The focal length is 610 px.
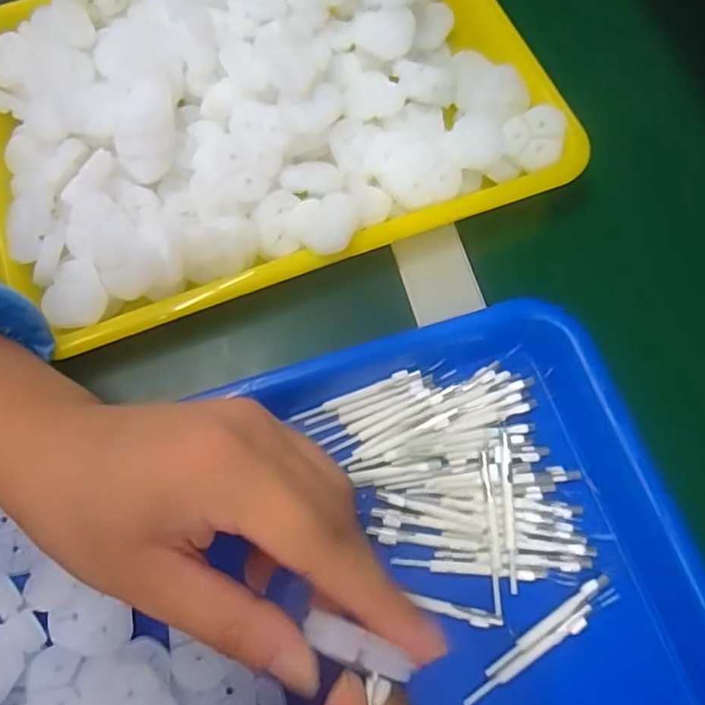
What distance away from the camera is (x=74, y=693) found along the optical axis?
254 millimetres

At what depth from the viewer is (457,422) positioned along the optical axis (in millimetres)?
306

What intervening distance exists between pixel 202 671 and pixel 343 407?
0.133 metres

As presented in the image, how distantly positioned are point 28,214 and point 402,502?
249mm

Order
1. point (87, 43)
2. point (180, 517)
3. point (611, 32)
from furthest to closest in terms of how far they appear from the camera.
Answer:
point (611, 32), point (87, 43), point (180, 517)

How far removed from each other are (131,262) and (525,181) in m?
0.218

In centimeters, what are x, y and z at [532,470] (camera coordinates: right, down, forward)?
(8.7, 5.7, 30.8)

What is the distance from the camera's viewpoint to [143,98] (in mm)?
318

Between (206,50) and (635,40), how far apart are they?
0.877 meters

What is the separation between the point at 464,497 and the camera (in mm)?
304

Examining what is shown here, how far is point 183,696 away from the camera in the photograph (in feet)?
0.878

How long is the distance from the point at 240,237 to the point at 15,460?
161 millimetres

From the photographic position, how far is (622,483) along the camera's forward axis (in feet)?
1.044

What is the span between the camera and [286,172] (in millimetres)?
328

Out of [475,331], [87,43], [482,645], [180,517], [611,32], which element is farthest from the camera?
[611,32]

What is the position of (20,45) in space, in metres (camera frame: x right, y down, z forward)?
(-0.206, -0.190, 0.350)

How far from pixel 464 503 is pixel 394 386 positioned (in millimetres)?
65

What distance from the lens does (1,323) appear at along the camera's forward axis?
0.265 meters

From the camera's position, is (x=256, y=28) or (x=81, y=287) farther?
(x=256, y=28)

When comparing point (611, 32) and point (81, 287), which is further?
point (611, 32)

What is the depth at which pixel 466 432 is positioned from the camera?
0.305 metres

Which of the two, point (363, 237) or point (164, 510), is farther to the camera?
point (363, 237)

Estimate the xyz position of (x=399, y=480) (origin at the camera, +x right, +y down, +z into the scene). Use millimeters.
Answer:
(22, 62, 304)
